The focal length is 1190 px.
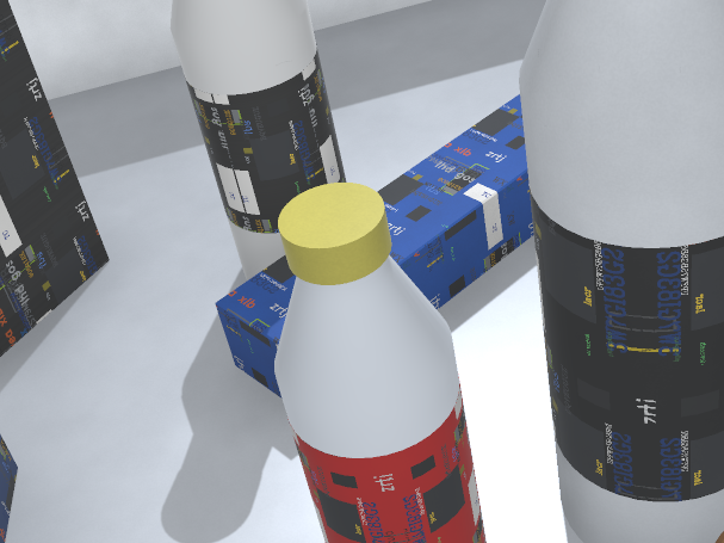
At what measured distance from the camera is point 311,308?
337 mm

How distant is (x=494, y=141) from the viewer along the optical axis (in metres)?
0.58

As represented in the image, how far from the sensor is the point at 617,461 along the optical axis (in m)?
0.39

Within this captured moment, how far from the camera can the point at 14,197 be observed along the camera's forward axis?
565 mm

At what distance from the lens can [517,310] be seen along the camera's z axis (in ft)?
1.79

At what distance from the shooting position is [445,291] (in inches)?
21.75

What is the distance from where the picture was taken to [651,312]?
0.35 metres

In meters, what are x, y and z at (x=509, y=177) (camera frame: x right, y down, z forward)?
(0.069, -0.044, 0.558)

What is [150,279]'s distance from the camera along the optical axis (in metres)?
0.61

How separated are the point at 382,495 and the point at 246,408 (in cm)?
17.3

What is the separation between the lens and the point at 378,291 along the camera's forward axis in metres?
0.33

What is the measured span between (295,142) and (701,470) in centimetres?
23.2

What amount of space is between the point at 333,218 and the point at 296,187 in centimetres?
21.5

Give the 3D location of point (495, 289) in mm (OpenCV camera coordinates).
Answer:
(63, 8, 559)

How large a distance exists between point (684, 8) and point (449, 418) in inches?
5.43

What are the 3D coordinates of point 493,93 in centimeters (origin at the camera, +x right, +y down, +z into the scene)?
(7.6, -10.3, 69.2)
